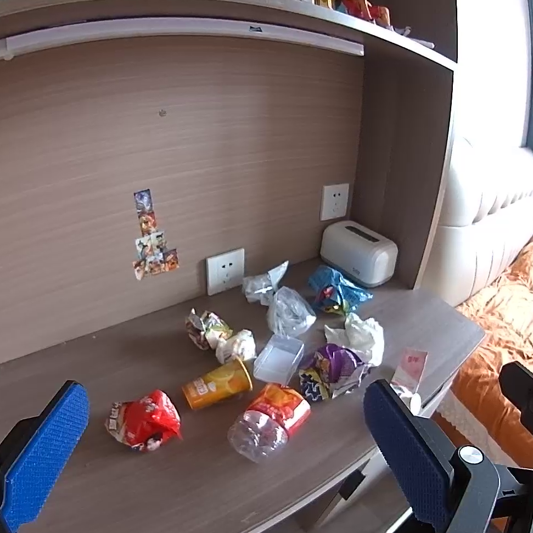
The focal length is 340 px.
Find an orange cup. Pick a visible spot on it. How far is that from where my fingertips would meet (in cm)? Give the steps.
Where the fingertips would meet: pixel (221, 382), depth ≈ 13.1 cm
Orange cup: pixel (216, 385), depth ≈ 44.4 cm
Forward = object depth - fingertip depth = 44.4 - 13.1 = 31.3 cm
Right of the fingertips ≈ -0.7 cm
Down from the fingertips ≈ 8.8 cm
Total distance = √(forward² + right² + down²) = √(31.3² + (-0.7)² + 8.8²) = 32.5 cm
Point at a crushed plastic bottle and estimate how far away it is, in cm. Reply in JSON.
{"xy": [268, 424], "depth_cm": 38.8}
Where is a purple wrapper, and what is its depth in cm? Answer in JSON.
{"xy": [331, 371], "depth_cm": 45.2}
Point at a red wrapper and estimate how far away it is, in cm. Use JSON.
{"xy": [145, 421], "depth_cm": 37.9}
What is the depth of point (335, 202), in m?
0.74
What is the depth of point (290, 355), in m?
0.54
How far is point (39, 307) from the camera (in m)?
0.52
